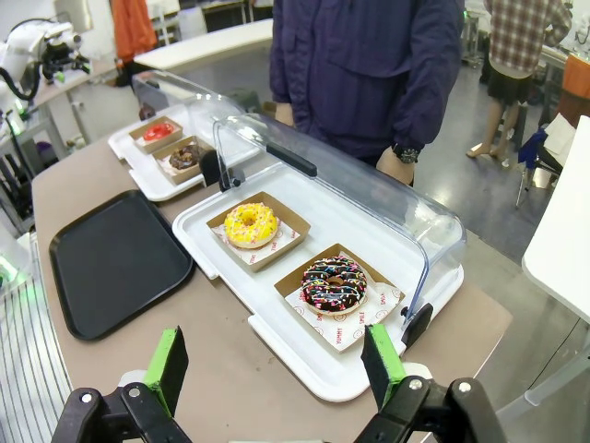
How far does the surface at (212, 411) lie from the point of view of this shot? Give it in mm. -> Approx. 374 mm
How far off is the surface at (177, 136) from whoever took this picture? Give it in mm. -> Approx. 868 mm
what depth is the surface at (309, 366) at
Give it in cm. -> Approx. 39.0 cm
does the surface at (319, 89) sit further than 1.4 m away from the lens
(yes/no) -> No
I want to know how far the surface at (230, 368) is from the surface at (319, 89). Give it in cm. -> Approx. 61.1 cm
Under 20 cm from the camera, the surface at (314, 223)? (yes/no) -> No
